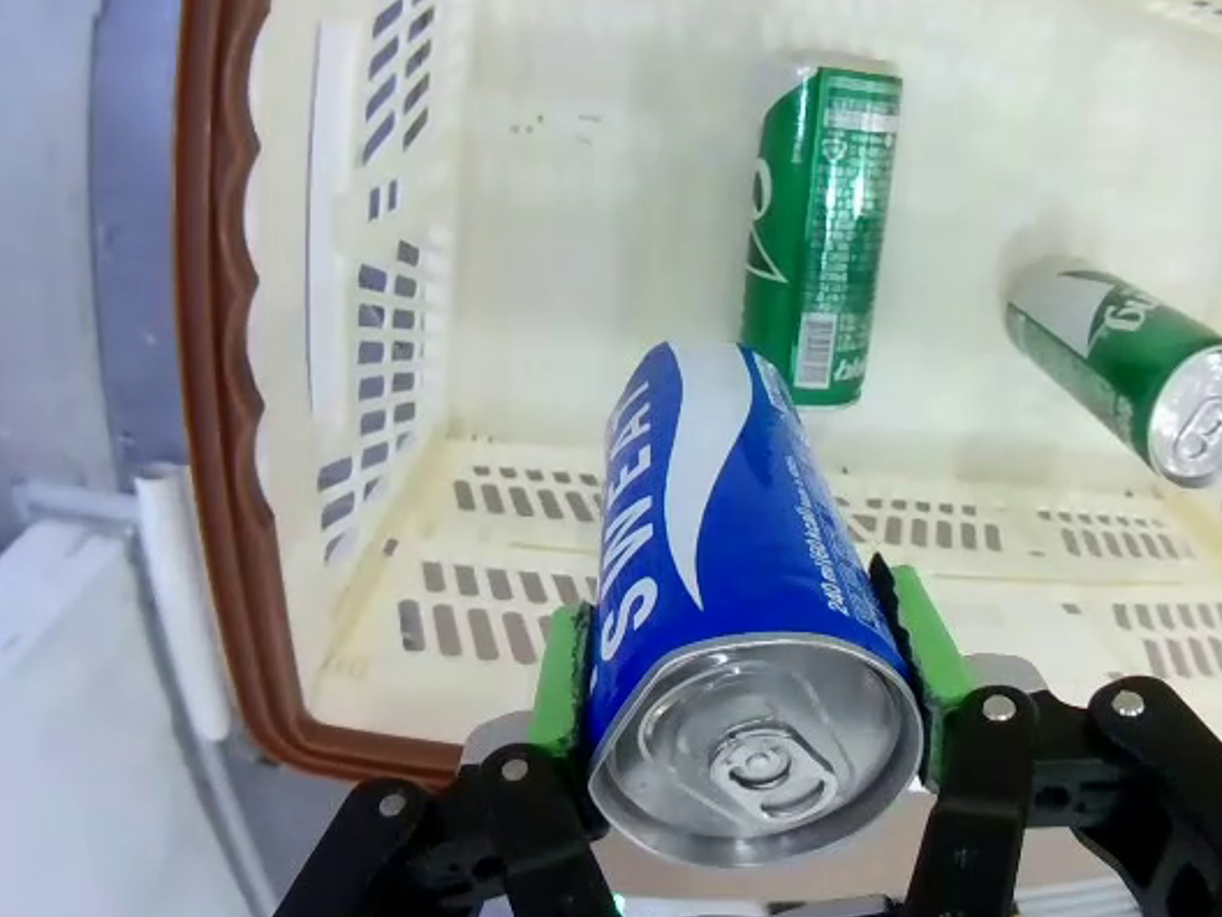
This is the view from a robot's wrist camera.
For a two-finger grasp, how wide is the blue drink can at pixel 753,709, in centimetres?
5
